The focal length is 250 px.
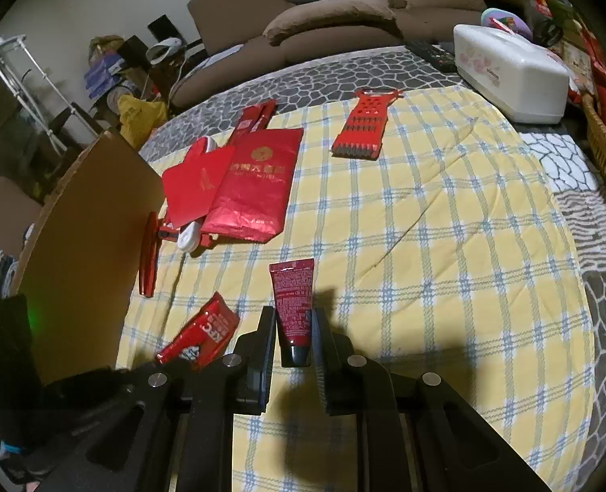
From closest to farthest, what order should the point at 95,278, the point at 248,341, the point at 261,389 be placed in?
the point at 261,389 < the point at 248,341 < the point at 95,278

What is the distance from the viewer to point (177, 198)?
245mm

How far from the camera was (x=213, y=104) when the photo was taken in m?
0.491

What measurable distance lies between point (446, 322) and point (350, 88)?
0.356 meters

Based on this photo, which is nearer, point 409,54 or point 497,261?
point 497,261

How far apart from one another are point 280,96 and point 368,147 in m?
0.254

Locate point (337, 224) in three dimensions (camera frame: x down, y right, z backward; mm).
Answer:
(-18, 28, -205)

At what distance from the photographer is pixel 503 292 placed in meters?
0.129

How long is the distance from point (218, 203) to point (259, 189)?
1.72 inches

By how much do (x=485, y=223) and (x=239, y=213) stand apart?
0.217 m

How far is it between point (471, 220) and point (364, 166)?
0.114 metres

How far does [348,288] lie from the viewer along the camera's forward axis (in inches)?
6.78

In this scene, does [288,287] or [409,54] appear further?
[409,54]

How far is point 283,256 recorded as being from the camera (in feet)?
0.677

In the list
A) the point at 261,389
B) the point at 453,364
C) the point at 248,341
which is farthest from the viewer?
the point at 453,364

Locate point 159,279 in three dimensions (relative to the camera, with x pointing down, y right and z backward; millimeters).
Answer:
(37, -160, -241)

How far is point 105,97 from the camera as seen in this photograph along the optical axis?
1078 millimetres

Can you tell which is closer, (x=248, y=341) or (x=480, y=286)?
(x=248, y=341)

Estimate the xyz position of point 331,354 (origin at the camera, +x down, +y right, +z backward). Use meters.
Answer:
(0.040, 0.011, -0.085)

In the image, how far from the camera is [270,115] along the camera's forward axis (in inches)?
13.36

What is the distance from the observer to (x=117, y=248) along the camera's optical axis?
0.236 m

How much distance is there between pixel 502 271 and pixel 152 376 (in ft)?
0.691

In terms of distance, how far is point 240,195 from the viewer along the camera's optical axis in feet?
0.769
